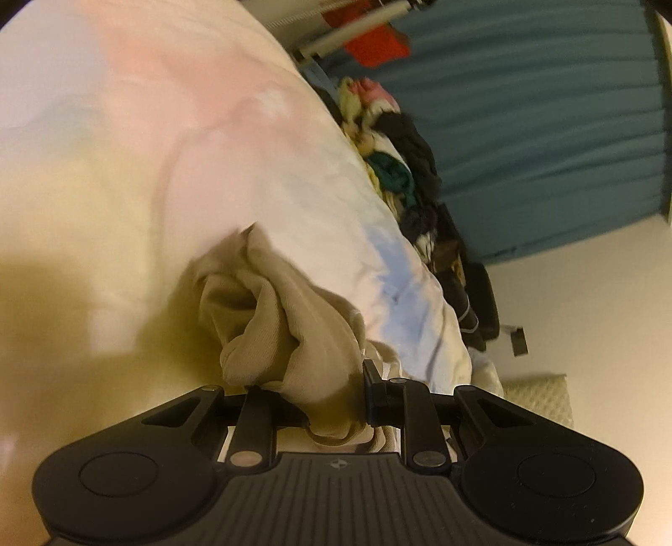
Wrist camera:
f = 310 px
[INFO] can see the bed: yep
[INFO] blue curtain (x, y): (546, 126)
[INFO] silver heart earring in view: nope
